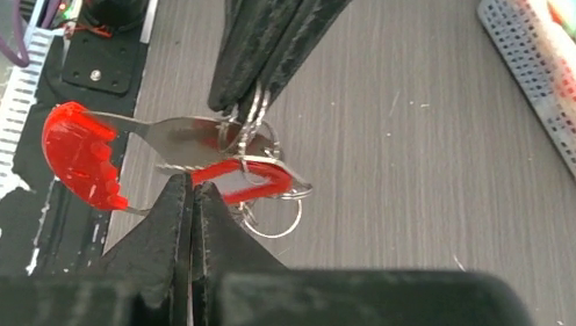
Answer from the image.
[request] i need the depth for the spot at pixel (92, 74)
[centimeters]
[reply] 48.3 centimeters
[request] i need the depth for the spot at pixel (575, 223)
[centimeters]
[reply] 65.4 centimeters
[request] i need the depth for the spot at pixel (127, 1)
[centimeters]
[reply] 42.3 centimeters
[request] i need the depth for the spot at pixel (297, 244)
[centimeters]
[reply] 52.3 centimeters
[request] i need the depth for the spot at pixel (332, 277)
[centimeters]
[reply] 3.7 centimeters
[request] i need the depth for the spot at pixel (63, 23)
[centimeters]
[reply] 49.5 centimeters
